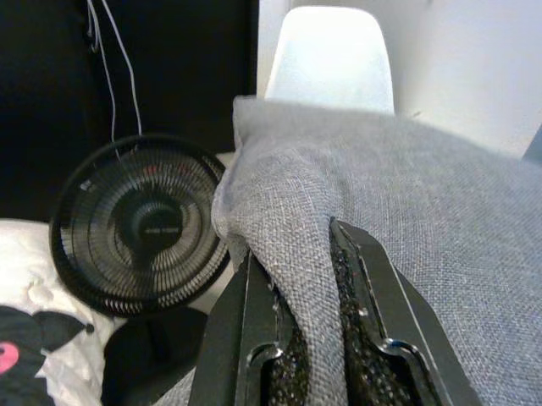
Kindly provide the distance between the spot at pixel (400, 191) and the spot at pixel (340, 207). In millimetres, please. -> 29
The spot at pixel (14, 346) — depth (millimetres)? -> 446
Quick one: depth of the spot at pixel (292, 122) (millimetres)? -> 202
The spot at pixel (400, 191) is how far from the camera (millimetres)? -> 131
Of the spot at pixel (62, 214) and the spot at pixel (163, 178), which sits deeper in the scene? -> spot at pixel (163, 178)
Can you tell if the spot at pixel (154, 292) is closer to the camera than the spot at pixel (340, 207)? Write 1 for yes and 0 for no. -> 0
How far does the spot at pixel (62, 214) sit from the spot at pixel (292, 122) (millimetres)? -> 477
